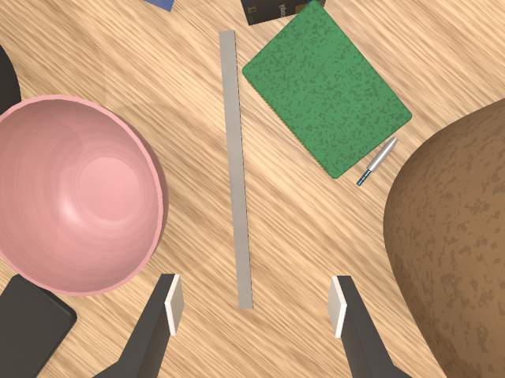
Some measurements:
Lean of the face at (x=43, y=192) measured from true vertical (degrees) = 42
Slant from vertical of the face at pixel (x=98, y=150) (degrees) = 81
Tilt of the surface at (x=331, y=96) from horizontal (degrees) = 0
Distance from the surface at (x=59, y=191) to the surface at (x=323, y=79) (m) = 0.23
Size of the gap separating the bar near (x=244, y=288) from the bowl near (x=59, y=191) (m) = 0.05
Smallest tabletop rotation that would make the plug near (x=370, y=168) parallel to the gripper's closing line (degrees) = 55
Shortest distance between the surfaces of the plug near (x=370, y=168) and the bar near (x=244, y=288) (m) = 0.09
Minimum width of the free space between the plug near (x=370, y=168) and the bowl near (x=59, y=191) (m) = 0.14
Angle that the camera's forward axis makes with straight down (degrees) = 11
